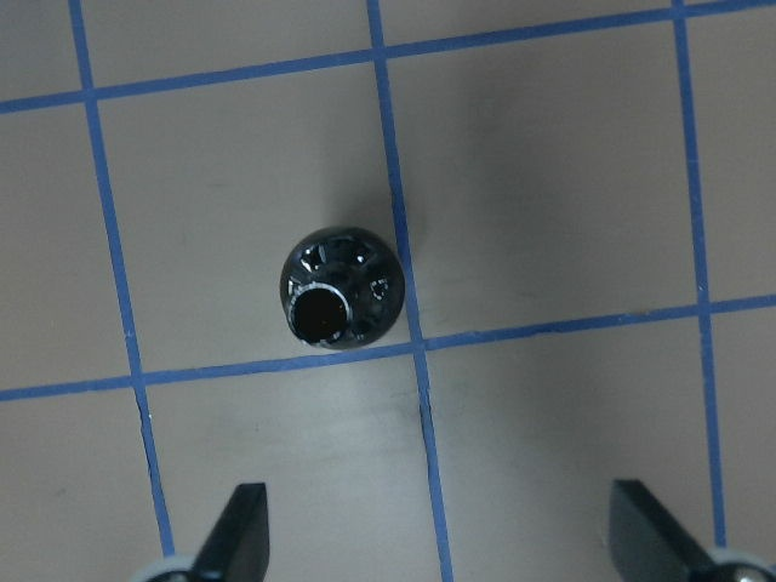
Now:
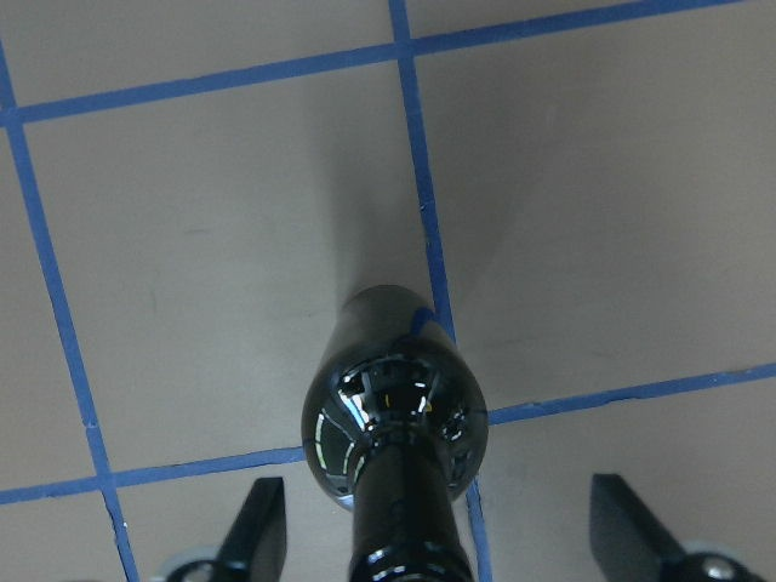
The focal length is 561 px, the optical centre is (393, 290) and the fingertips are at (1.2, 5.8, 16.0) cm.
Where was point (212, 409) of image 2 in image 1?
[223, 324]
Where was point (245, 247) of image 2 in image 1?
[254, 199]
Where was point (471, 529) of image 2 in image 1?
[422, 434]
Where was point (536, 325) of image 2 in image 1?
[476, 269]
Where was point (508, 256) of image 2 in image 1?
[455, 213]
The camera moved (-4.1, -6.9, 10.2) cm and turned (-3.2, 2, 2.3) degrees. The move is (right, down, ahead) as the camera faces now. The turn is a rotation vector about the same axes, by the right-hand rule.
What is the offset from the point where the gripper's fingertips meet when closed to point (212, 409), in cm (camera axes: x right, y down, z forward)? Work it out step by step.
Same point in image 1: (223, 324)
Lens distortion: small
With the camera's turn undone = (223, 324) rotated by (3.2, -2, -2.3) degrees = (203, 300)
Disparity in y = 300 − 409 = -109 px
Pixels from centre = 300 − 290 = 10 px
Depth = (focal length × move down − pixels from centre × move ahead) ÷ disparity = (561 × (-6.9) − 10 × 10.2) ÷ (-109) = (-3870.9 − 102) ÷ (-109) = -3972.9 ÷ (-109) = 36.4 cm
Right of the camera = (x − centre x) × depth ÷ focal length = (212 − 393) × 36.4 ÷ 561 = -11.7 cm
Down from the camera = (y − centre y) × depth ÷ focal length = (409 − 290) × 36.4 ÷ 561 = 7.7 cm
From the fingertips = (right, down, depth) − fingertips = (-11.7, 7.7, 36.4) − (1.2, 5.8, 16.0) = (-12.9, 1.9, 20.4) cm
If I closed now, would that point be between the fingertips? no
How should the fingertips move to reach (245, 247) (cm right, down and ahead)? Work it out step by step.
Same point in image 1: (254, 199)
Lens distortion: small
With the camera's turn undone = (254, 199) rotated by (3.2, -2, -2.3) degrees = (227, 172)
Disparity in y = 172 − 247 = -75 px
Pixels from centre = 172 − 290 = -118 px
Depth = (focal length × move down − pixels from centre × move ahead) ÷ disparity = (561 × (-6.9) − (-118) × 10.2) ÷ (-75) = (-3870.9 − (-1203.6)) ÷ (-75) = -2667.3 ÷ (-75) = 35.6 cm
Right of the camera = (x − centre x) × depth ÷ focal length = (245 − 393) × 35.6 ÷ 561 = -9.4 cm
Down from the camera = (y − centre y) × depth ÷ focal length = (247 − 290) × 35.6 ÷ 561 = -2.7 cm
From the fingertips = (right, down, depth) − fingertips = (-9.4, -2.7, 35.6) − (1.2, 5.8, 16.0) = (-10.6, -8.5, 19.6) cm
If I closed now, would that point be between the fingertips? no
